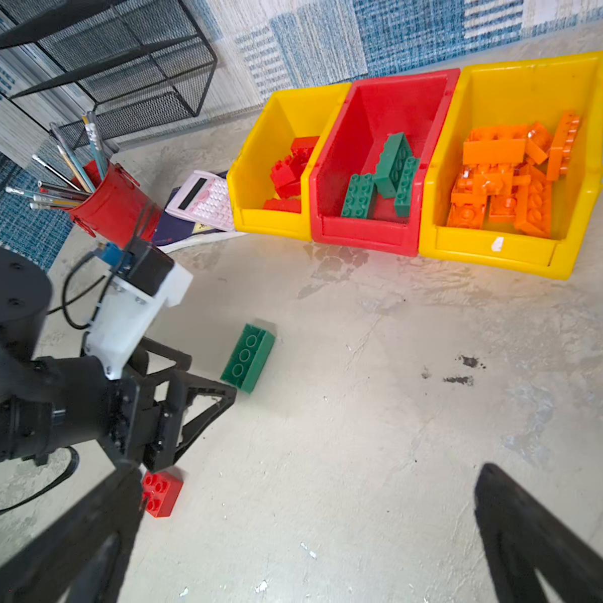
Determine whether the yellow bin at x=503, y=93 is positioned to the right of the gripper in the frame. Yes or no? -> yes
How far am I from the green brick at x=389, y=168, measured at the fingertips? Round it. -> 14 inches.
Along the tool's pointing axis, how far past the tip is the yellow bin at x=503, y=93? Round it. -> 13 inches forward.
